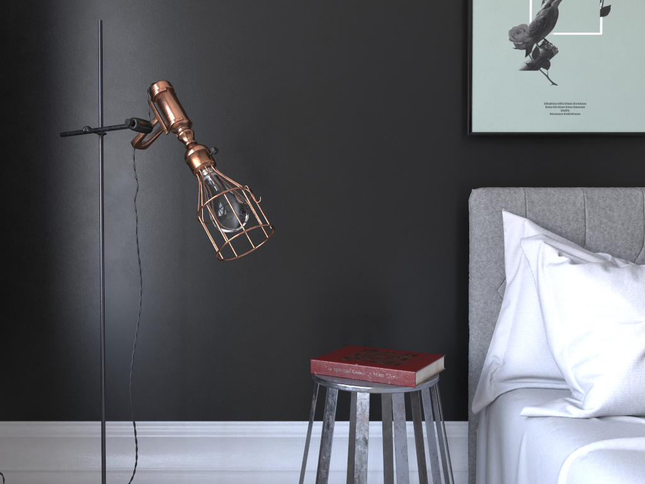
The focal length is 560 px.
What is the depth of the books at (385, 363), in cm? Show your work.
Edge pixels: (312, 359), (439, 372)
True span ≈ 40.8 cm
Apparent span = √((439 − 312)² + (372 − 359)²) = 128 px
Distance = focal length × true span / apparent span = 560 × 40.8 / 128 = 178.5 cm
